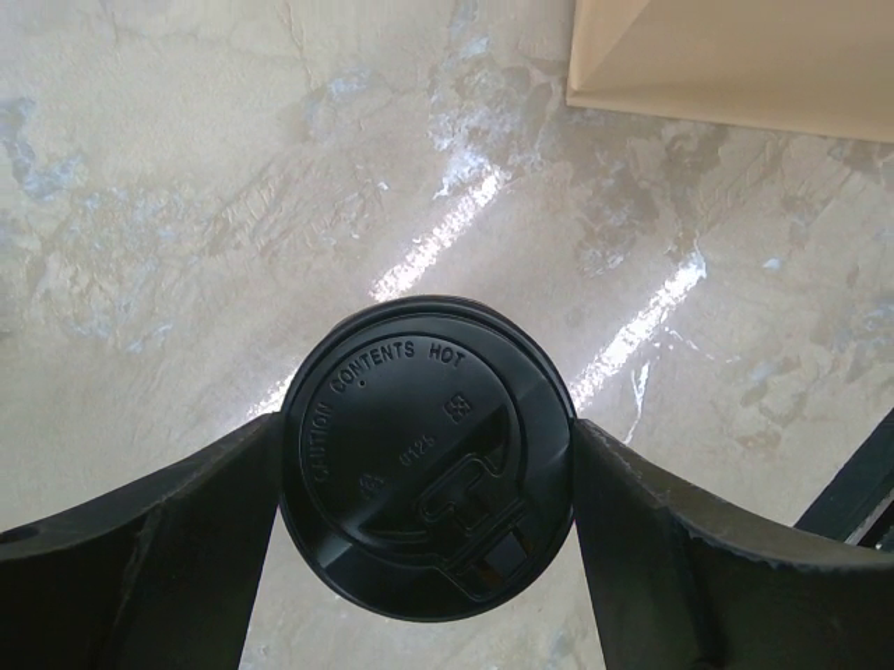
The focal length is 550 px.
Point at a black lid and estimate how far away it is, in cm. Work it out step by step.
Location: (426, 473)
Opposite edges: (425, 620), (430, 298)
Size in pixels = √((430 − 425)² + (620 − 298)²) = 322 px
Real size ≈ 8.2 cm
Distance = focal length × real size ÷ size in pixels = 550 × 8.2 ÷ 322 = 14.0 cm
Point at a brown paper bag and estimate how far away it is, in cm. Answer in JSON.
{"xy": [805, 66], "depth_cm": 22.9}
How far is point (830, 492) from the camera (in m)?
0.304
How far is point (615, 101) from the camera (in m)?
0.289
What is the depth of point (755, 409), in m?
0.301
